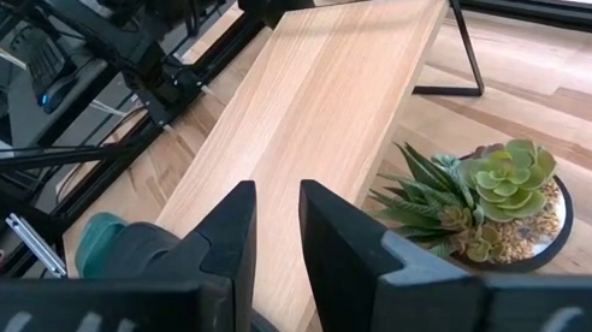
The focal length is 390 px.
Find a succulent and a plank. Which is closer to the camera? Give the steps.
Succulent: pixel (508, 170), depth ≈ 30.1 cm
Plank: pixel (302, 128), depth ≈ 35.7 cm
Compare the depths: 30.1 < 35.7
Answer: succulent
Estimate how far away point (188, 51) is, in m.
0.927
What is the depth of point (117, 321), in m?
0.035
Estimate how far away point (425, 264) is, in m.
0.062
